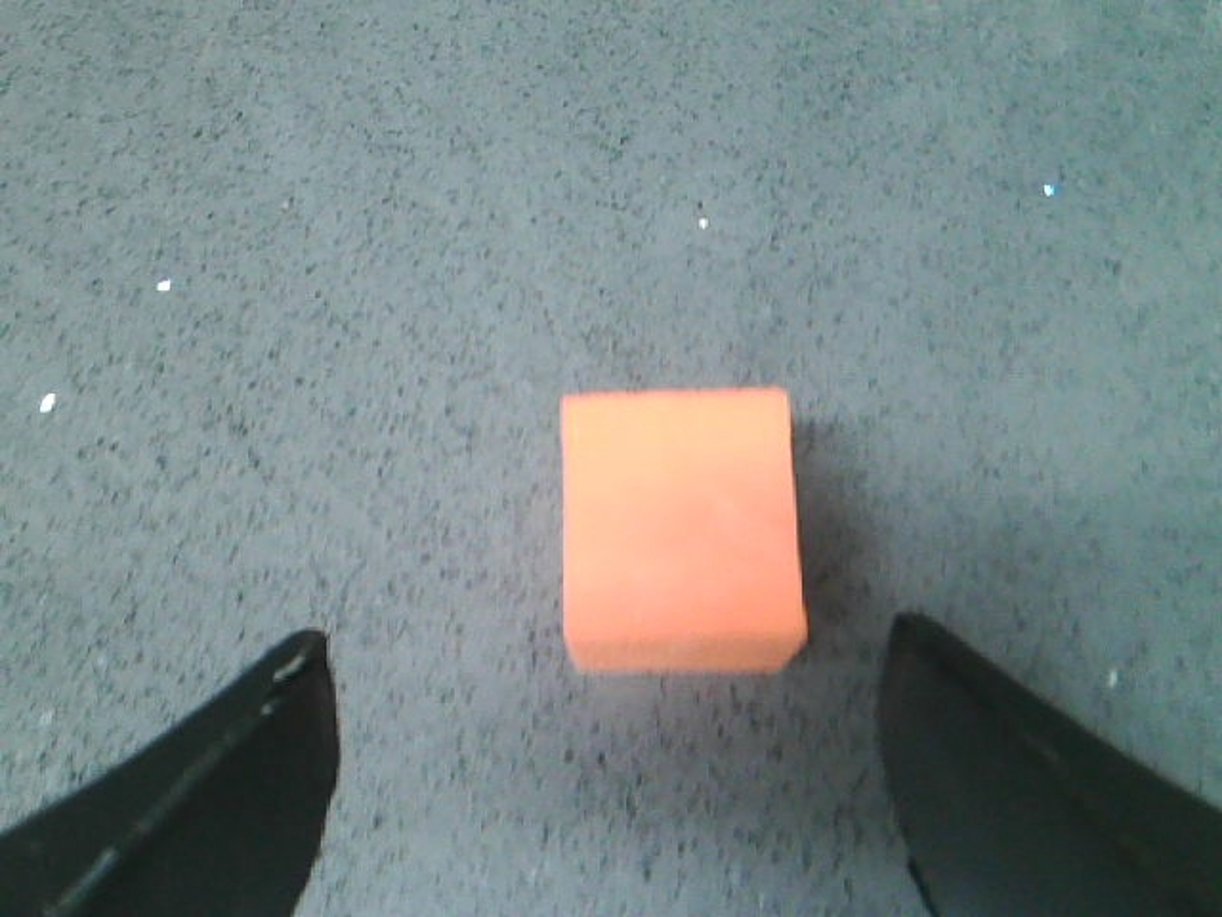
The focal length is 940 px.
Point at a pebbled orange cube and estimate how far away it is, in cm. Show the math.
Location: (680, 501)
Endpoints: (565, 532), (798, 529)
Span in the image = √((798 - 565)² + (532 - 529)²) = 233 px
Physical span ≈ 5.7 cm
Depth = focal length · physical span / span in the image = 940 · 5.7 / 233 = 23.0 cm
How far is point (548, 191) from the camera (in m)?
0.34
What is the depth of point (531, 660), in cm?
27.8
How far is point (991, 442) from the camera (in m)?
0.30
